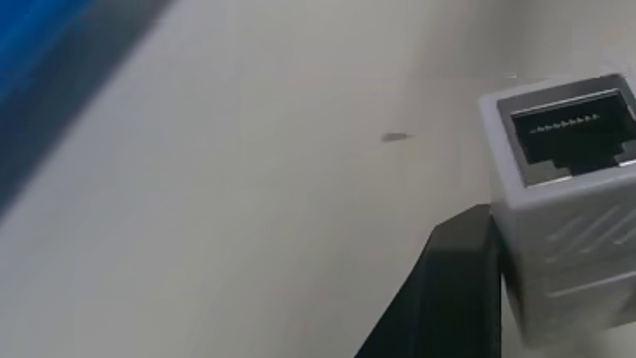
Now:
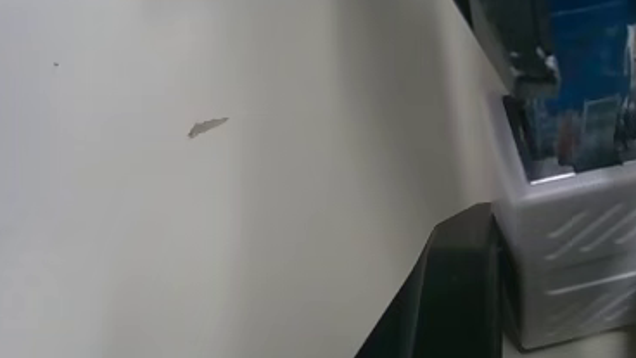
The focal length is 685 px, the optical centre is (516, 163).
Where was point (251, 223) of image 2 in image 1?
[422, 210]
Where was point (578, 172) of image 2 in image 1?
moved
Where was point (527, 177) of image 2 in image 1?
moved
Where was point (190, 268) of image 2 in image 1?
[372, 230]
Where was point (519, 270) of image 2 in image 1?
on the gripper
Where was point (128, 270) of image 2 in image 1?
[326, 218]
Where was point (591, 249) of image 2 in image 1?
on the gripper
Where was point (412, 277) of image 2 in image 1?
on the gripper
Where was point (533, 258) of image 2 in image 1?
on the gripper
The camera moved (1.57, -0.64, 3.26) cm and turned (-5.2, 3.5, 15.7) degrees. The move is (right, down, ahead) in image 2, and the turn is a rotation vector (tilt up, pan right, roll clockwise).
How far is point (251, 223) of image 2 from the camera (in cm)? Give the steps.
In image 1: (422, 210)
Lens distortion: small
Without the rotation = (422, 210) rotated by (5.2, -3.5, -15.7) degrees = (388, 178)
Disparity in x = 388 - 251 = 137 px
Pixels from centre = 388 - 516 = -128 px
Depth = (focal length * move right - pixels from centre * move ahead) / disparity = (685 * 1.57 - (-128) * 3.26) / 137 = (1075.45 - (-417.28)) / 137 = 1492.73 / 137 = 10.9 cm
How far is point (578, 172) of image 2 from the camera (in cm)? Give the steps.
In image 1: it moved, so can't triangulate
Estimated depth ~ 7.4 cm
